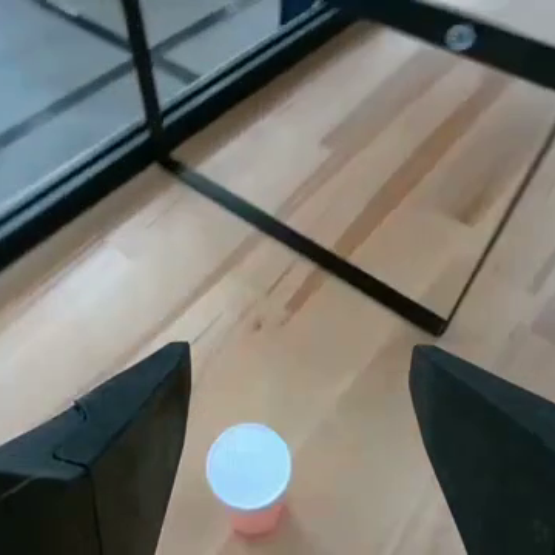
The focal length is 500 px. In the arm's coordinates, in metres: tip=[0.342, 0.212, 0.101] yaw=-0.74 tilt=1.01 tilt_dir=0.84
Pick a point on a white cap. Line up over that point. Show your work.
White cap: at (248, 477)
Going straight down, the gripper lands at: (294, 503)
Gap right in the picture: about -0.016 m
Gap up in the picture: about -0.008 m (as if seen from straight overhead; perspective puts the point's pixel above the landing spot)
Picture right, in the arm's axes = (cos(yaw), sin(yaw)) = (cos(-0.74), sin(-0.74)) = (0.738, -0.674)
Picture up, in the arm's axes = (-sin(yaw), cos(yaw)) = (0.674, 0.738)
Move = gap right * picture right + gap up * picture up = -0.016 * (0.738, -0.674) + (-0.008) * (0.674, 0.738) = (-0.017, 0.005) m
Goal = tip + move = (0.342, 0.212) + (-0.017, 0.005) = (0.325, 0.217) m
Distance to move = sqrt((-0.017)^2 + 0.005^2) = 0.018 m
Lined up to begin with (within 0.02 m)? 0.018 < 0.02, so yes
